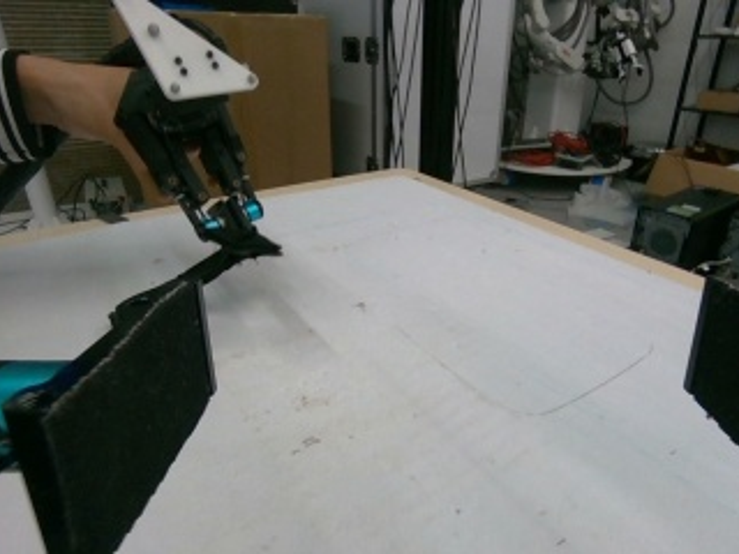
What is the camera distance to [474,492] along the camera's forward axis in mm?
233

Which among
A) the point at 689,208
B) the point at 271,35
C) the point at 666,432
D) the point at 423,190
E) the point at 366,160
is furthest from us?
the point at 366,160

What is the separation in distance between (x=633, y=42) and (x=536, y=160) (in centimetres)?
83.4

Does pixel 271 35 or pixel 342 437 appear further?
pixel 271 35

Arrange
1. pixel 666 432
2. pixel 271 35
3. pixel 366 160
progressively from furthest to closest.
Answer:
pixel 366 160 > pixel 271 35 > pixel 666 432

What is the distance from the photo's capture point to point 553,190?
2.832 m

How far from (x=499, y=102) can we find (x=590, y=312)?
92.14 inches

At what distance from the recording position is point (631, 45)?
8.763 feet

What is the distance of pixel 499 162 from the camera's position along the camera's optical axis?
9.169ft

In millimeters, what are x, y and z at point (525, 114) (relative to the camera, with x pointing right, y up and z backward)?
(963, 1005, -3043)

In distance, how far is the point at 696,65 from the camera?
111.47 inches

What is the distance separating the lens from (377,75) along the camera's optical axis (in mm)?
2152

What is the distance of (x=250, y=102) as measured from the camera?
189.5cm

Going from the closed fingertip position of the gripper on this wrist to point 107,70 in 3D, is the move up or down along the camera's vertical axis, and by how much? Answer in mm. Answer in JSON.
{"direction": "up", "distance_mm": 154}

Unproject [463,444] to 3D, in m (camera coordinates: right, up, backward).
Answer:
(0.049, -0.087, -0.260)

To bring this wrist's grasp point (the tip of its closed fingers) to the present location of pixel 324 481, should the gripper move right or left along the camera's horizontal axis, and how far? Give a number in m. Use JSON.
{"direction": "left", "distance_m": 0.036}

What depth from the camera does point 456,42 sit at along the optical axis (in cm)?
135.4

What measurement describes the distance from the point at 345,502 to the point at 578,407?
5.65 inches

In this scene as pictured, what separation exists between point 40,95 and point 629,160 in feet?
10.280

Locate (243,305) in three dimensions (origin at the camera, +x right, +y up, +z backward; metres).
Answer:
(-0.097, -0.022, -0.396)

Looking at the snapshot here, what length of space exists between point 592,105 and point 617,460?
3544mm

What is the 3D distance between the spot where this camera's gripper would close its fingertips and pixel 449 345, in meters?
0.237

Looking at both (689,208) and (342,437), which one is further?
(689,208)

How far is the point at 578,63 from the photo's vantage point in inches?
102.92

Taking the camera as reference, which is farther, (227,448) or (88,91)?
(88,91)

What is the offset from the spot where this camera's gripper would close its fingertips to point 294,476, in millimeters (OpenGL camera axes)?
(-51, -91, -134)

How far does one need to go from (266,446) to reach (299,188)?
531 mm
